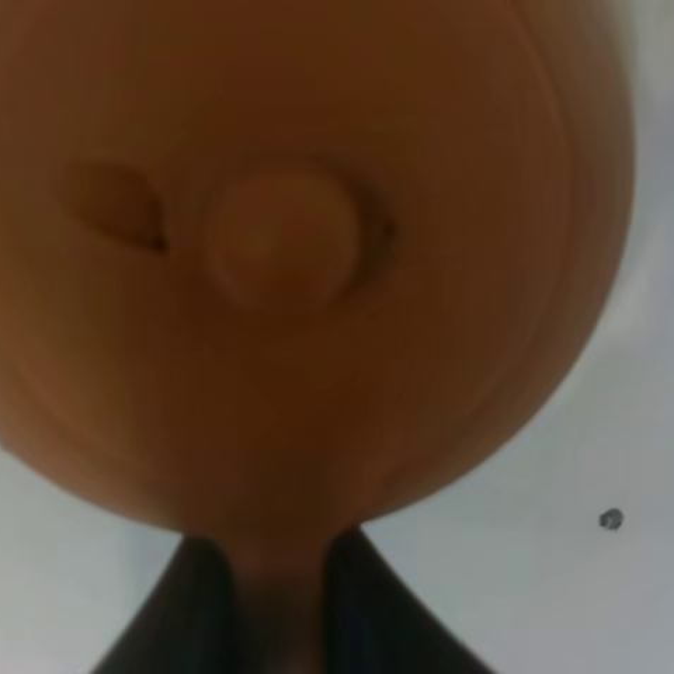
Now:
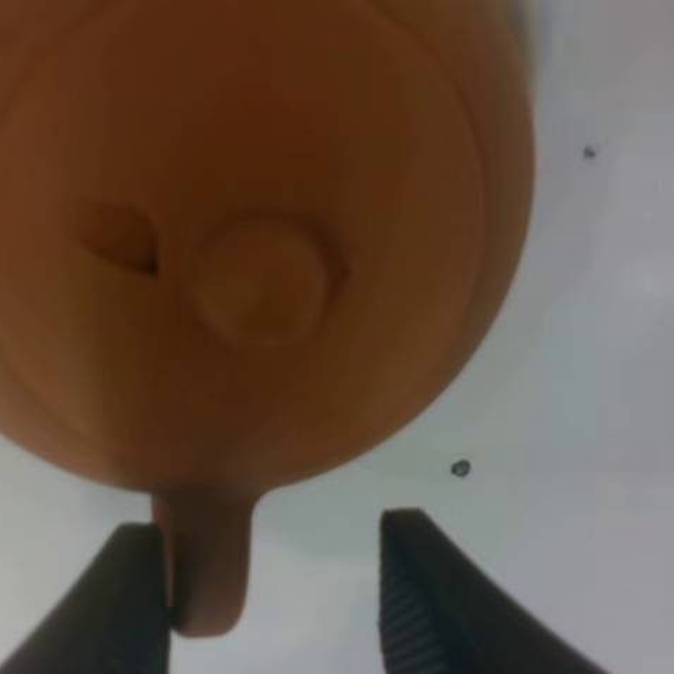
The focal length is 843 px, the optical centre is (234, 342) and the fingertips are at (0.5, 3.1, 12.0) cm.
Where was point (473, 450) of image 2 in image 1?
[626, 497]
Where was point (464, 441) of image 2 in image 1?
[612, 488]
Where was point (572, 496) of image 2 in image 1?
out of view
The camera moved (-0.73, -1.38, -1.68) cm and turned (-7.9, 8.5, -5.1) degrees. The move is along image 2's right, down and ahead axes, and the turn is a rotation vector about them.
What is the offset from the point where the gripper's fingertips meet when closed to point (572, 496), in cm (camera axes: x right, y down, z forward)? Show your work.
Match in image 1: out of view, so can't triangulate
Depth ≈ 20.7 cm
Right of the camera = (x − centre x) × depth ÷ focal length = (572 − 234) × 20.7 ÷ 843 = 8.3 cm
Down from the camera = (y − centre y) × depth ÷ focal length = (496 − 342) × 20.7 ÷ 843 = 3.8 cm
Offset = (right, down, depth) − fingertips = (8.3, 3.8, 20.7) − (0.5, 3.1, 12.0) = (7.8, 0.7, 8.7) cm
Between the fingers? no
